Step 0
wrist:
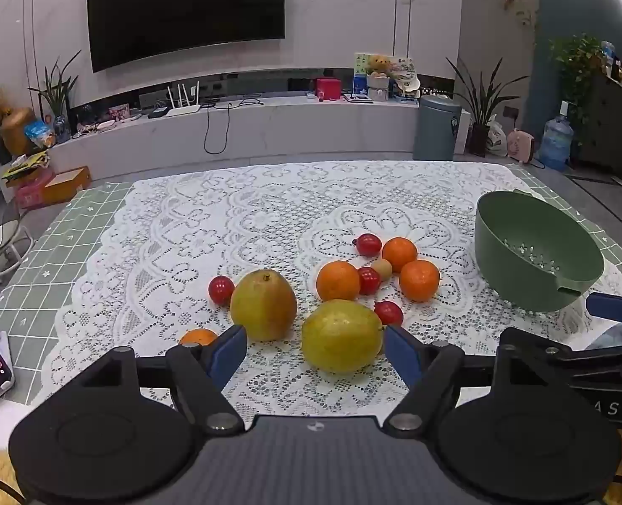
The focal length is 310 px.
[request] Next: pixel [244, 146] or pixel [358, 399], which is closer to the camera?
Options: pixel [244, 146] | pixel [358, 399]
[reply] pixel [358, 399]
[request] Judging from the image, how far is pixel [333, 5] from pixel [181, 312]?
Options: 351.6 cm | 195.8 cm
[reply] 195.8 cm
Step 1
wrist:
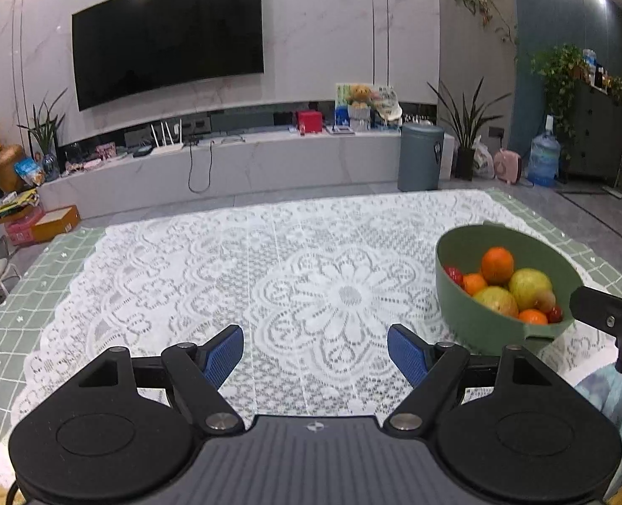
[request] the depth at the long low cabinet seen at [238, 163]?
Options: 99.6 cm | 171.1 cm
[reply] 171.1 cm
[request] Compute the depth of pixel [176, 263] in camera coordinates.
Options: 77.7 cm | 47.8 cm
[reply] 47.8 cm
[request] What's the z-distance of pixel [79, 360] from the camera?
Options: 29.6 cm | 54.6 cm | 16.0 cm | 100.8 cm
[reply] 29.6 cm
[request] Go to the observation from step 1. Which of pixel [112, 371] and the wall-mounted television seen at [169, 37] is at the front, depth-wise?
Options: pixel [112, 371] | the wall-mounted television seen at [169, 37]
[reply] pixel [112, 371]
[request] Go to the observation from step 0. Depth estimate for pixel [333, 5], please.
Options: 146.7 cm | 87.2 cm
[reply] 146.7 cm
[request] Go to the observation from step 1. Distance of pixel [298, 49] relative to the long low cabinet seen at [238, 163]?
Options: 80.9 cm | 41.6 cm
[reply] 80.9 cm
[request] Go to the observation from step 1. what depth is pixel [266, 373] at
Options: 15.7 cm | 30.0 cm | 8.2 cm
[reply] 30.0 cm
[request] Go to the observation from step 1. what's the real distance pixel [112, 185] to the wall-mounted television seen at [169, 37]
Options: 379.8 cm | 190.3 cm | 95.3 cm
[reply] 95.3 cm
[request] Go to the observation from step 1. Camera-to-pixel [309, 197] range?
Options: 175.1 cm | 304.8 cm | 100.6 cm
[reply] 175.1 cm
